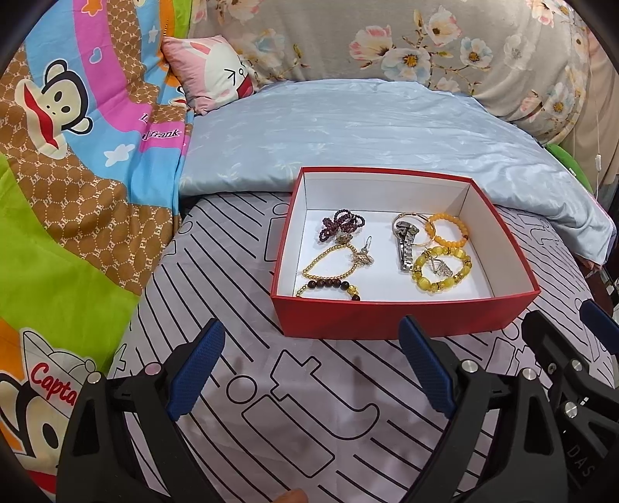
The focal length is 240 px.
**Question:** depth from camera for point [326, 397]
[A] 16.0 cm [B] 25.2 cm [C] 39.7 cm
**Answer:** [A]

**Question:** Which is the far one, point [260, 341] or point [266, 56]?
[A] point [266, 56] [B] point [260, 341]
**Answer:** [A]

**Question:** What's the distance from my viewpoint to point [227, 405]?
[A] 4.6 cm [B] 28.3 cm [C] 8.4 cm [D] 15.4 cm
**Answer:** [D]

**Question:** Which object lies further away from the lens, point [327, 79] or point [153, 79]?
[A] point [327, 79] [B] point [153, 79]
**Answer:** [A]

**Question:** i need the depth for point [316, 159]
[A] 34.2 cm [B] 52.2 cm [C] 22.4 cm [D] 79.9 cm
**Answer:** [A]

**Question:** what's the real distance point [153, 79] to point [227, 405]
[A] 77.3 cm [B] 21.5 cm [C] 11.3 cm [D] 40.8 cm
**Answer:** [A]

